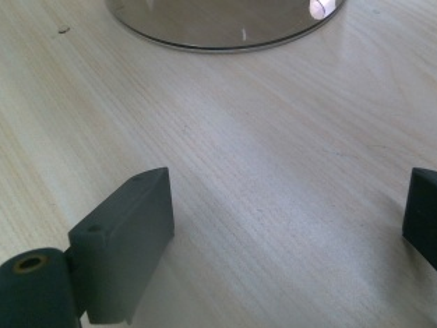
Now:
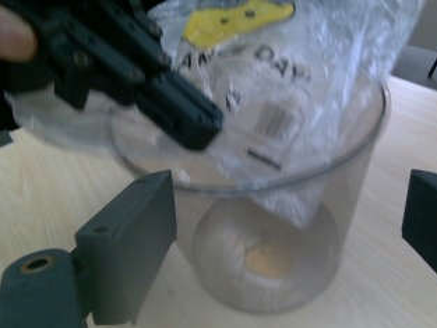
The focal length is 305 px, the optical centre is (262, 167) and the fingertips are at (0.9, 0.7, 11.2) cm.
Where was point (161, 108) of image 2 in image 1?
out of view
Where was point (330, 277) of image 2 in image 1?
[330, 14]
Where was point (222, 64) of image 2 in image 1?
out of view
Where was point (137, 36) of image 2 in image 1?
out of view
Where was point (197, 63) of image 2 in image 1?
out of view
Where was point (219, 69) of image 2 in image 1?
out of view
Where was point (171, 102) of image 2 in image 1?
out of view
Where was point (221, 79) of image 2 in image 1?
out of view
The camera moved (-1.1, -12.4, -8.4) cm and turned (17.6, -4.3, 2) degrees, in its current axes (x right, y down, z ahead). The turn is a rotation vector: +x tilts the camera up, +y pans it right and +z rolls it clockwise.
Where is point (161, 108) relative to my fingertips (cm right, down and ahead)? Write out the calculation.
Match in image 1: out of view, so can't triangulate
Estimated depth ≈ 14.6 cm
Right of the camera = (x - centre x) × depth / focal length = (161 - 262) × 14.6 / 305 = -4.8 cm
Down from the camera = (y - centre y) × depth / focal length = (108 - 167) × 14.6 / 305 = -2.8 cm
From the fingertips = (right, down, depth) - fingertips = (-4.8, -2.8, 14.6) - (0.9, 0.7, 11.2) = (-5.7, -3.5, 3.4) cm
Between the fingers? no
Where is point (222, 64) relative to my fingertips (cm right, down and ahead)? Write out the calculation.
Match in image 1: out of view, so can't triangulate
Estimated depth ≈ 19.0 cm
Right of the camera = (x - centre x) × depth / focal length = (222 - 262) × 19.0 / 305 = -2.5 cm
Down from the camera = (y - centre y) × depth / focal length = (64 - 167) × 19.0 / 305 = -6.4 cm
From the fingertips = (right, down, depth) - fingertips = (-2.5, -6.4, 19.0) - (0.9, 0.7, 11.2) = (-3.4, -7.1, 7.8) cm
Between the fingers? no
